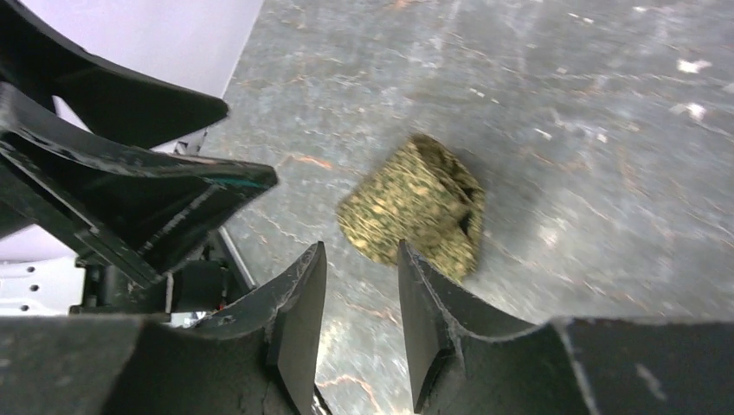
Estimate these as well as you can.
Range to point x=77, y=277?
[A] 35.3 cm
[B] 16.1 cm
[A]

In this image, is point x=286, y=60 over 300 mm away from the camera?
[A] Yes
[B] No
[A]

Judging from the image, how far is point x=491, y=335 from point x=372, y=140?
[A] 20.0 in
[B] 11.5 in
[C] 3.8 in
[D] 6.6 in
[B]

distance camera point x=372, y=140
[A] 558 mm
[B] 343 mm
[B]

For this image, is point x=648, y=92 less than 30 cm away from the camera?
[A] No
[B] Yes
[B]

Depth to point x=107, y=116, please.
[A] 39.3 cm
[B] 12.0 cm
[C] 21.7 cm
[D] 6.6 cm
[C]

